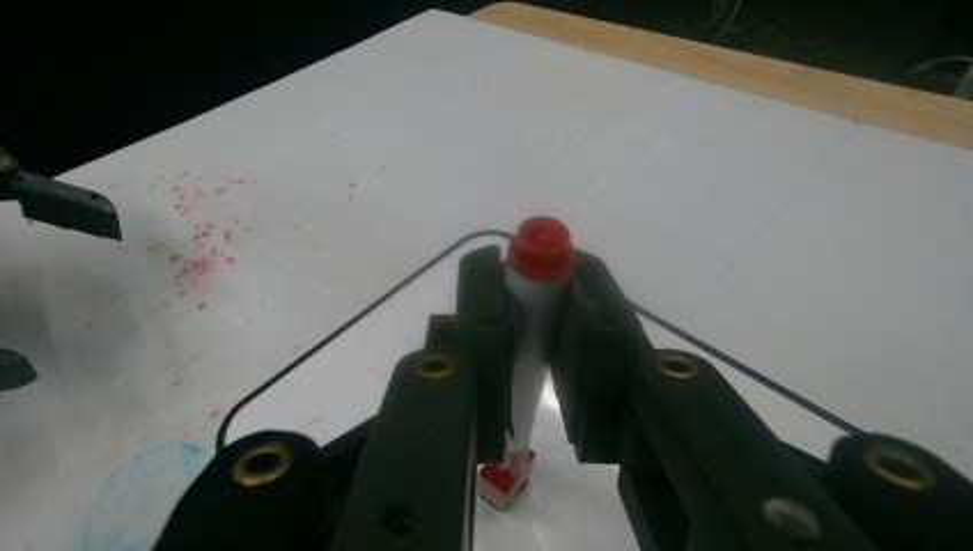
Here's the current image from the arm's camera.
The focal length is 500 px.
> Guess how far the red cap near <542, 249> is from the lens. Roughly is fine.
Somewhere near 9 cm.
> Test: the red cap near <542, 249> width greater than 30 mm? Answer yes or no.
No
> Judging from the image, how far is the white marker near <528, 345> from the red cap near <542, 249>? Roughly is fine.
About 2 cm apart.
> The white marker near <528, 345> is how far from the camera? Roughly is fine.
The white marker near <528, 345> sits about 10 cm away.
